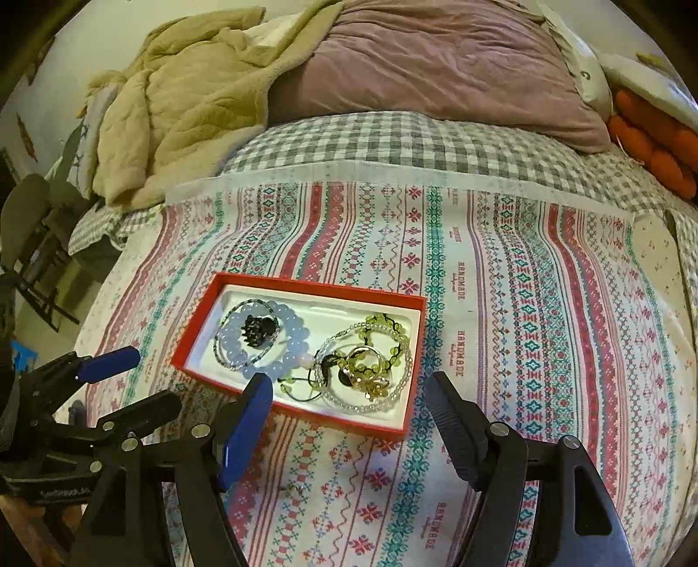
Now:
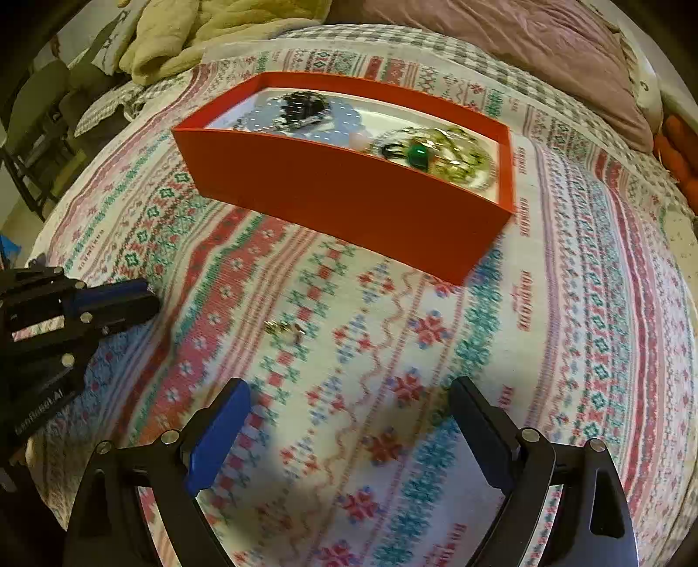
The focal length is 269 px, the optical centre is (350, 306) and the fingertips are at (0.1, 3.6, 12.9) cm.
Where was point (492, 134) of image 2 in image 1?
[412, 306]
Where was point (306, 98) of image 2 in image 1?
[258, 325]
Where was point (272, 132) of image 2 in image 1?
[242, 375]
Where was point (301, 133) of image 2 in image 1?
[263, 362]
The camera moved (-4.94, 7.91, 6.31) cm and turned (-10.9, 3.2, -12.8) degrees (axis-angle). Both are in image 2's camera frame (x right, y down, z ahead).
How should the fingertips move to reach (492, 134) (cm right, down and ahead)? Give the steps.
Same point in image 1: (412, 306)
Lens distortion: too large to triangulate
Estimated depth ≈ 12.2 cm
Right of the camera ≈ 8.6 cm
Down from the camera ≈ -10.5 cm
From the fingertips = (right, down, depth) − fingertips = (8.6, -10.5, 12.2) − (0.1, 3.6, 12.9) = (8.5, -14.1, -0.7) cm
If I closed now, would that point be between the fingertips? no
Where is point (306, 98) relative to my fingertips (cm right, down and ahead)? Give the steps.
Same point in image 1: (258, 325)
Lens distortion: too large to triangulate
Estimated depth ≈ 11.6 cm
Right of the camera ≈ -2.4 cm
Down from the camera ≈ -11.6 cm
From the fingertips = (right, down, depth) − fingertips = (-2.4, -11.6, 11.6) − (0.1, 3.6, 12.9) = (-2.5, -15.2, -1.3) cm
If I closed now, would that point be between the fingertips? no
